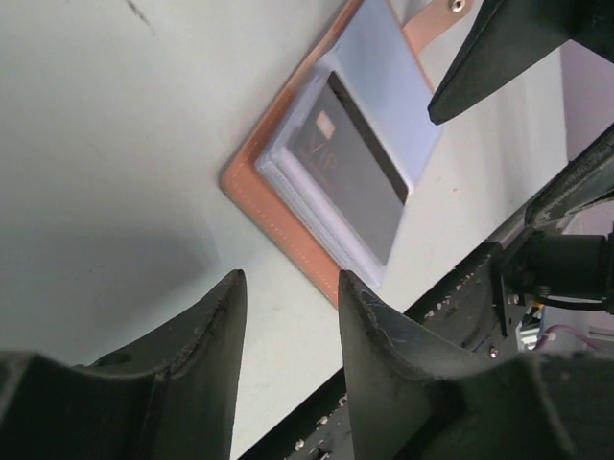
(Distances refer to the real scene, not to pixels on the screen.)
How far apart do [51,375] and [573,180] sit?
0.16 metres

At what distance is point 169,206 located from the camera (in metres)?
0.14

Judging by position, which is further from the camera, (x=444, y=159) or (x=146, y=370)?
(x=444, y=159)

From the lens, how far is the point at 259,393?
0.17 metres

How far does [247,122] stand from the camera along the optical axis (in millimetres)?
166

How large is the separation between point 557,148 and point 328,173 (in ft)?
1.62

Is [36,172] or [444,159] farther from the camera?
[444,159]

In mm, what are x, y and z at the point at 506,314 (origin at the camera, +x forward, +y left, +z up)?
(366, -175, -75)

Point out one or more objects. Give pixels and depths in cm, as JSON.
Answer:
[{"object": "holder", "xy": [387, 77], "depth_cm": 22.1}]

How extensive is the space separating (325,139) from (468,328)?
221 millimetres

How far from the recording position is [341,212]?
0.19m

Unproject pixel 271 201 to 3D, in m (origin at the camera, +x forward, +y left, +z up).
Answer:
(0.170, 0.015, 0.012)

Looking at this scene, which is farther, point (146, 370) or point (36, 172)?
point (36, 172)

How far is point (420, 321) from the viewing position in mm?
270

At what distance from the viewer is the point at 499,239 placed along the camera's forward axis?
1.273 ft

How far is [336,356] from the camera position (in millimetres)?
208

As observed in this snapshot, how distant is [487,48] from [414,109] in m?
0.06

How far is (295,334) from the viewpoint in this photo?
0.19 m
